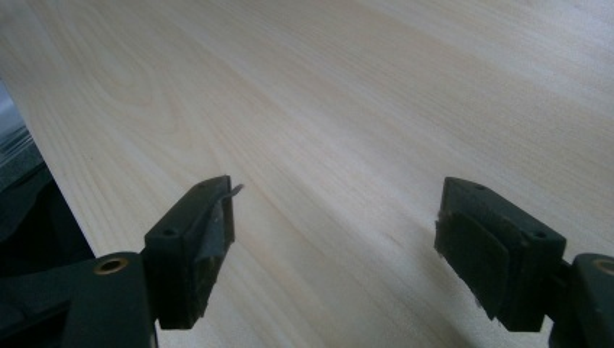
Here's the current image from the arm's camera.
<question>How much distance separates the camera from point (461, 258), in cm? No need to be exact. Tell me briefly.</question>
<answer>The distance from the camera to point (461, 258) is 9 centimeters.</answer>
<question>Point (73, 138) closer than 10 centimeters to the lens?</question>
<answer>No.</answer>
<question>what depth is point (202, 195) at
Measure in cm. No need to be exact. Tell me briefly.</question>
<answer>Looking through the camera, point (202, 195) is about 8 centimeters away.</answer>
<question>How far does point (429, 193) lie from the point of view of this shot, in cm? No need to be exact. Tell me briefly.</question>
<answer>The estimated depth of point (429, 193) from the camera is 13 centimeters.</answer>
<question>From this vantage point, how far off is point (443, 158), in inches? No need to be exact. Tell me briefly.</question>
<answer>Point (443, 158) lies at roughly 5 inches from the camera.</answer>
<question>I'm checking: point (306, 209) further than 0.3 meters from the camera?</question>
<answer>No.</answer>
